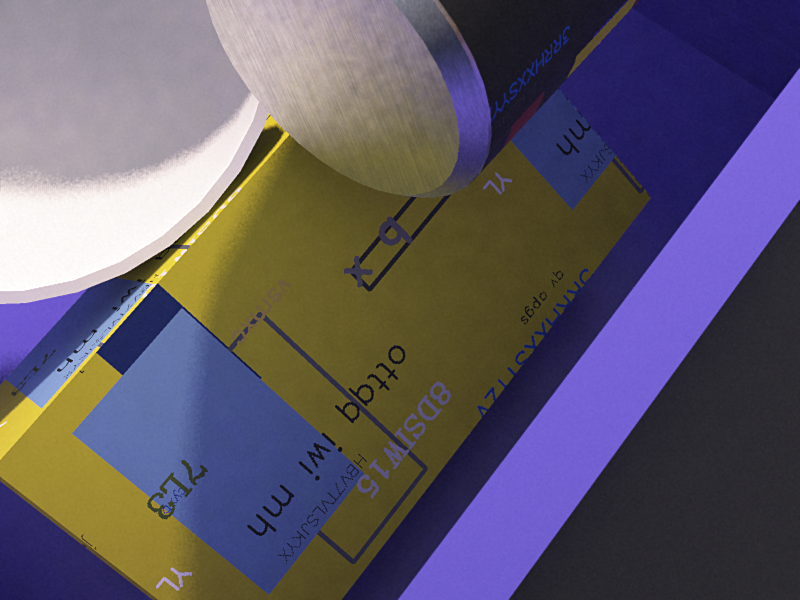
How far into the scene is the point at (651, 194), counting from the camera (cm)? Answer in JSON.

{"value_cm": 39.1}

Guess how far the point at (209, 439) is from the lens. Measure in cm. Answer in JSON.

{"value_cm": 28.4}

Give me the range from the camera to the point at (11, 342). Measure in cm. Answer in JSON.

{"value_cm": 37.7}

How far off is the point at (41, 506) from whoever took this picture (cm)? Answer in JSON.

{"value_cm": 26.8}

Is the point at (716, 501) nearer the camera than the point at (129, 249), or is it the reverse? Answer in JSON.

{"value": "point at (129, 249)"}

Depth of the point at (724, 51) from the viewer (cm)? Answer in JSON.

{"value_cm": 39.9}

